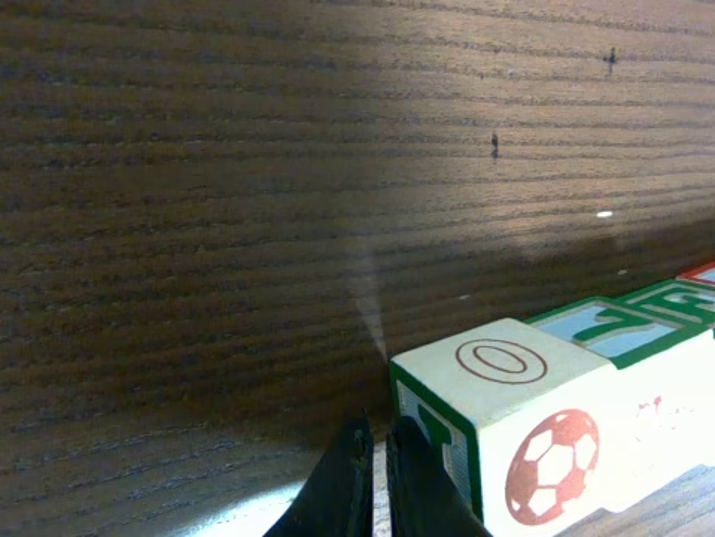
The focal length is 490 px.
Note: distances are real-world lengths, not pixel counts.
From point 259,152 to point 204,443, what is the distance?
0.050 m

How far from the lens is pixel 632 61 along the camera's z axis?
110mm

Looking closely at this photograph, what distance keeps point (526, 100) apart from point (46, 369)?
99 mm

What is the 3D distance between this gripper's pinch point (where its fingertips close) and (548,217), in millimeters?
62

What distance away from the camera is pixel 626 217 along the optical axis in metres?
0.119

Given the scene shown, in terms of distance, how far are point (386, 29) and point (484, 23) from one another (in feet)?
0.071

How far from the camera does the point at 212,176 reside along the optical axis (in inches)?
3.03

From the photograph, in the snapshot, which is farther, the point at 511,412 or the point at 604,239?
the point at 604,239

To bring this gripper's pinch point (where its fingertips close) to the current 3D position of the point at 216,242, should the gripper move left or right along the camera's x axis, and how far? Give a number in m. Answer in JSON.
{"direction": "left", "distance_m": 0.027}

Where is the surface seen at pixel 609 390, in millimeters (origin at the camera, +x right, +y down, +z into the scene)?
(43, 21, 80)

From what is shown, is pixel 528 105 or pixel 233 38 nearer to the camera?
pixel 233 38

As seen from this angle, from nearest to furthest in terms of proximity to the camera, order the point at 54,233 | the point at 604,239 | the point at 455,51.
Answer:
1. the point at 54,233
2. the point at 455,51
3. the point at 604,239

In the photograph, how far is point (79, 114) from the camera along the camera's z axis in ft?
0.224

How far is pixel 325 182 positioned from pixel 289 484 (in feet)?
0.189

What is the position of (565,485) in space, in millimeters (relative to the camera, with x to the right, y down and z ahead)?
(36, 37, 80)

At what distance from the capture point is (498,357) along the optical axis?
8.9 centimetres

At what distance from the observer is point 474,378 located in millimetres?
83

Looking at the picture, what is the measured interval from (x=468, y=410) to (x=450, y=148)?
0.050 m

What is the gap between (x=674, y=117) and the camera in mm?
120

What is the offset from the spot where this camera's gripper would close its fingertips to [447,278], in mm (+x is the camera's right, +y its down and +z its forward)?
(15, -32, 4)

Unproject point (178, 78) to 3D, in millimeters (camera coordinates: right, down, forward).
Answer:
(-26, -28, 72)

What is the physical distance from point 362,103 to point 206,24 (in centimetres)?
2.7

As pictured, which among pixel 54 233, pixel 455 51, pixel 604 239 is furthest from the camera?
pixel 604 239

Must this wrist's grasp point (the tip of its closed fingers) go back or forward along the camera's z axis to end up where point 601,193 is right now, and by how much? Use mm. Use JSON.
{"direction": "forward", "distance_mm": 19}

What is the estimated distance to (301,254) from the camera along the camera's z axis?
86 mm

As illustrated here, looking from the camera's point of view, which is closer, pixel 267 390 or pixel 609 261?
pixel 267 390

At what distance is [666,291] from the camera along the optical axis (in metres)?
0.119
